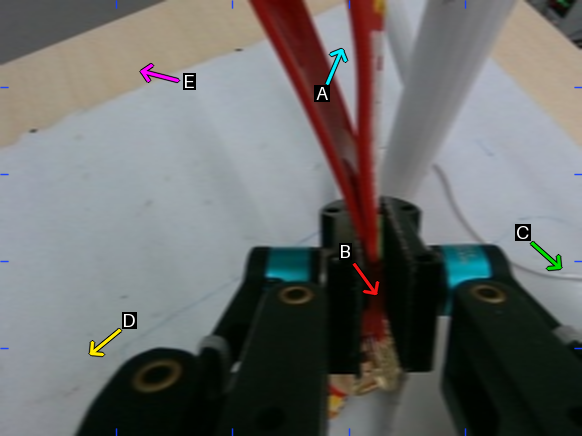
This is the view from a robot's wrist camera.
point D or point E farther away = Point E
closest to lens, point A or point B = Point B
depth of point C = 169 mm
